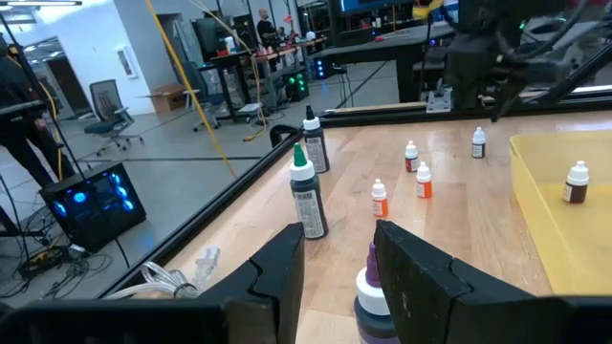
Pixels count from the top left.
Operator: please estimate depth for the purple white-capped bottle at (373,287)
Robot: Around 8.4 in
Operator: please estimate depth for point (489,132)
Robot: Around 22.8 in
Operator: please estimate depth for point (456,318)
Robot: Around 2.2 in
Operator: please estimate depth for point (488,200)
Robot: Around 15.4 in
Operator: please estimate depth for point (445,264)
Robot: Around 2.8 in
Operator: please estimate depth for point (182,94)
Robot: Around 208.8 in
